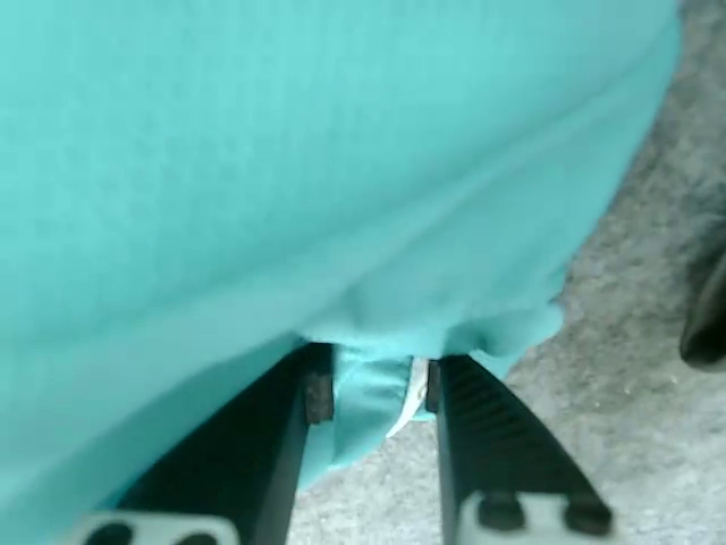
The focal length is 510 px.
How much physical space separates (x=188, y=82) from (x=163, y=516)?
6.6 centimetres

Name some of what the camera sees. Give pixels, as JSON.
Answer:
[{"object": "teal shirt", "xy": [342, 170]}]

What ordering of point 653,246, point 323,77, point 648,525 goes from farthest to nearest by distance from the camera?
point 648,525
point 653,246
point 323,77

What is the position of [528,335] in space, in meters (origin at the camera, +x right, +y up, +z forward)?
(0.040, -0.015, 0.124)

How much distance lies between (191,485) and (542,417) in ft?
0.357

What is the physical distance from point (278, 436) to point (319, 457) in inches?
2.00

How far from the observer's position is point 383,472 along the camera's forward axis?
16.5 centimetres

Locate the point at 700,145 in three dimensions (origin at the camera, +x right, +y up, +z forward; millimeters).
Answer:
(65, 24, 98)

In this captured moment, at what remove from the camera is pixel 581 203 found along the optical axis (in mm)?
101

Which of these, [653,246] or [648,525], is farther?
[648,525]

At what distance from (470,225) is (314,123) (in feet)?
0.123

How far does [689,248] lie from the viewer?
0.377ft

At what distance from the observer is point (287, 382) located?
4.41 inches

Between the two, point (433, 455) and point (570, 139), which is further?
point (433, 455)

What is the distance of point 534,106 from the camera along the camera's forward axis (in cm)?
8.9

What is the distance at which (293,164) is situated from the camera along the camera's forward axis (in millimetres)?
90

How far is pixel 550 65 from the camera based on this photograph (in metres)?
0.085

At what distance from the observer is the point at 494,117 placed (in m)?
0.090
